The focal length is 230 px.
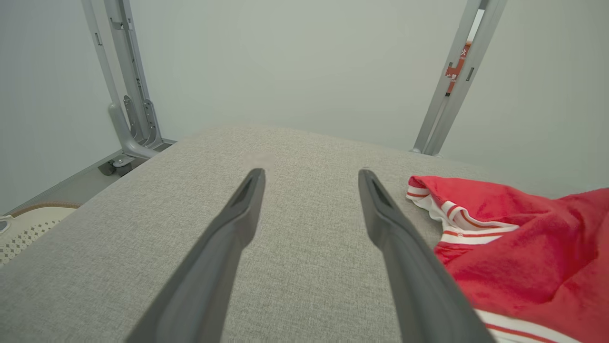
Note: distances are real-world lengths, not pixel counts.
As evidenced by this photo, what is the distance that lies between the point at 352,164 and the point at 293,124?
458mm

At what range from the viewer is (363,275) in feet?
0.682

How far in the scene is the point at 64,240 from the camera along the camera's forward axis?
0.223 meters

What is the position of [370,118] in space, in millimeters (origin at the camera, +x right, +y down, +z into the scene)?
(209, -141, 719)

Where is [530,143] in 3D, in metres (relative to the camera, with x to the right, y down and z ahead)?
(0.644, -0.059, 0.635)

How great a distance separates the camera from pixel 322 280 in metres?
0.202

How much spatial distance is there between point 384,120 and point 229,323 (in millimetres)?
669

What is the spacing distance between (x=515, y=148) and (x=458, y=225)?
626 mm

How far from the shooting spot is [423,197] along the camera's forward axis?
0.283 metres

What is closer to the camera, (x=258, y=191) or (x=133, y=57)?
(x=258, y=191)

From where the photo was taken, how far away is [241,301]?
18.6 cm

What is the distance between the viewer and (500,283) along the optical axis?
0.636ft

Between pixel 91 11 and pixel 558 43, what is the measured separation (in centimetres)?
122.9

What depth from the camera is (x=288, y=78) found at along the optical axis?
2.342ft

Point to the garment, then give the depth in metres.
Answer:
(523, 257), 0.192 metres

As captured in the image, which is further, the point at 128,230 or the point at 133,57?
the point at 133,57

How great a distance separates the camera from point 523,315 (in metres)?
0.176

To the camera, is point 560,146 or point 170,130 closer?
point 560,146
